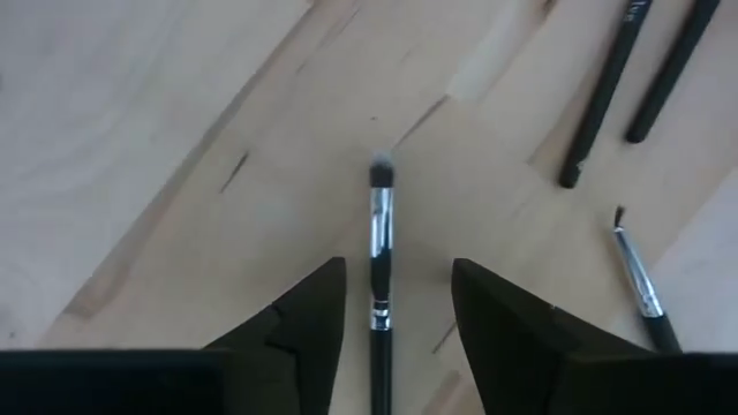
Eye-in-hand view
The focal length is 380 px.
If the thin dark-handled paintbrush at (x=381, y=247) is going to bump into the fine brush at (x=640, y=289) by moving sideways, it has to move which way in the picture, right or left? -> right
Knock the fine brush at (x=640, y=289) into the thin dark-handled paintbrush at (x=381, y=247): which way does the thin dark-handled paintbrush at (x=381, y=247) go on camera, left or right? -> left
